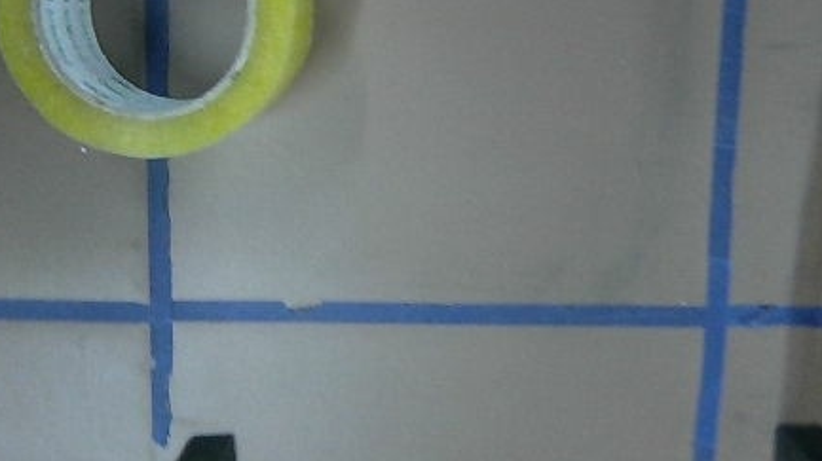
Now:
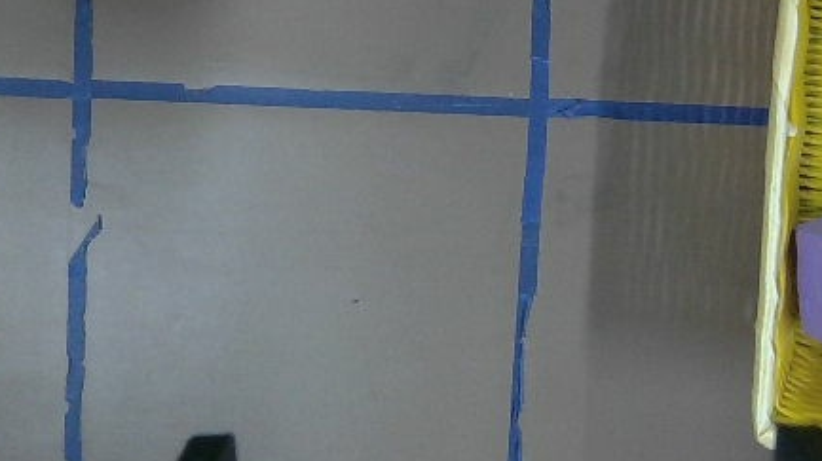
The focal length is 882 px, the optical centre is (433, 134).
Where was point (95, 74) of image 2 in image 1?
[176, 294]
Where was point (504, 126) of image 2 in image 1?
[672, 338]
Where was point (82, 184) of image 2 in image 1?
[165, 420]
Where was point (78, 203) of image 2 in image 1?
[161, 442]
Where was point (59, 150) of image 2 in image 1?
[137, 382]
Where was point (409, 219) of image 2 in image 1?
[560, 449]
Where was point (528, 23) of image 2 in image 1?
[705, 219]
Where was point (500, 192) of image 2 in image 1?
[669, 416]
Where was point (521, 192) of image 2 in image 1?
[694, 415]
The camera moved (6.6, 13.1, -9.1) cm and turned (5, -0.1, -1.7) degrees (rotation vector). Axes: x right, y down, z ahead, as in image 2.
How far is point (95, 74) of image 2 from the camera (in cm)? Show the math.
In image 1: (176, 294)
Lens distortion: small
Without the rotation = (176, 294) rotated by (-5, 0.1, 1.7) degrees = (167, 367)
Disparity in y = 367 - 74 = 293 px
Pixels from centre = 367 - 134 = 233 px
Depth = (focal length × move down - pixels from centre × move ahead) / disparity = (882 × 13.1 - 233 × (-9.1)) / 293 = (11554.2 - (-2120.3)) / 293 = 13674.5 / 293 = 46.7 cm
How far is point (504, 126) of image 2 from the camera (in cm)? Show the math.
In image 1: (672, 338)
Lens distortion: small
Without the rotation = (672, 338) rotated by (-5, 0.1, 1.7) degrees = (672, 428)
Disparity in y = 428 - 126 = 302 px
Pixels from centre = 428 - 134 = 294 px
Depth = (focal length × move down - pixels from centre × move ahead) / disparity = (882 × 13.1 - 294 × (-9.1)) / 302 = (11554.2 - (-2675.4)) / 302 = 14229.6 / 302 = 47.1 cm
